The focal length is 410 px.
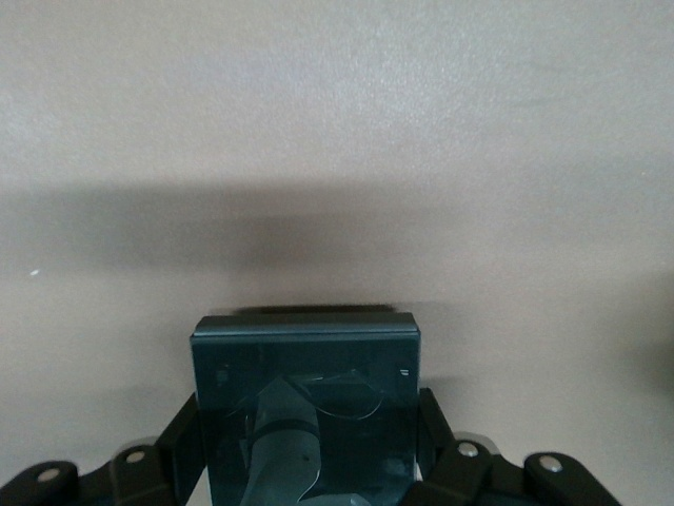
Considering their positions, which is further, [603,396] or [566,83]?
[603,396]

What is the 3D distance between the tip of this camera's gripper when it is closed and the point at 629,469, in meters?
0.133

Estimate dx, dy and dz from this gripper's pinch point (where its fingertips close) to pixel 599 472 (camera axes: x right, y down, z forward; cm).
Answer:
(11.7, 3.0, 0.2)

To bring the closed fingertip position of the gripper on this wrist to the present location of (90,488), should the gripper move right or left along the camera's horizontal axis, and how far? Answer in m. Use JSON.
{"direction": "left", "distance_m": 0.053}

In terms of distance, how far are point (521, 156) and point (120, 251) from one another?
0.138 m

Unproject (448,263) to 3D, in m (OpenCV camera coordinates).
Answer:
(0.038, 0.003, 0.142)

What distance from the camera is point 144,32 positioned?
12.2 cm

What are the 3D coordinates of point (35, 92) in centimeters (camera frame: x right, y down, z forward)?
(-9.4, -5.0, 12.5)

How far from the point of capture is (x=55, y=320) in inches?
5.57

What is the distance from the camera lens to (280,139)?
131 mm

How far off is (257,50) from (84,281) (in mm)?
96

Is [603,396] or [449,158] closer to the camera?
[449,158]

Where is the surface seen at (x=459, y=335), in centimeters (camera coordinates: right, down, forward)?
(4.4, 3.0, 14.9)

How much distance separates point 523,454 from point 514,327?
56 millimetres

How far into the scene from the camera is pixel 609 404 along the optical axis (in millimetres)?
158

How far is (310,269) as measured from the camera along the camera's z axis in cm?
14.1

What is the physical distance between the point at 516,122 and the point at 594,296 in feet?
0.230

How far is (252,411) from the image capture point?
128 mm

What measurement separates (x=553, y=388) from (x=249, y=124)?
0.483 feet

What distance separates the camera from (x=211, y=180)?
133mm

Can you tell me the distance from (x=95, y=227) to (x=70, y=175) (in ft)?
0.059

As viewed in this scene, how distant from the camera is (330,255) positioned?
0.140 meters

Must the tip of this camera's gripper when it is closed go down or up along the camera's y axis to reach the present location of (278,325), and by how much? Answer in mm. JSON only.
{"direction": "up", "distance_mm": 38}

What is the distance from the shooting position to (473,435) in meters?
0.123
